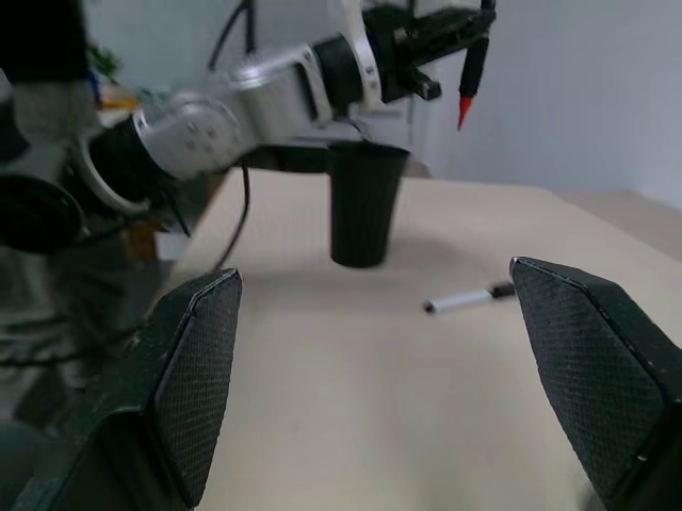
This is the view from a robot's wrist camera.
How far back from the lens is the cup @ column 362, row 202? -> 14.9 inches
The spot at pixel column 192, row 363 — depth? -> 2.7 inches
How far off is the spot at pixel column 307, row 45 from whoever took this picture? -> 11.0 inches
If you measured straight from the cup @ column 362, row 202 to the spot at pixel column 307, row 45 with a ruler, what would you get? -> 5.6 inches
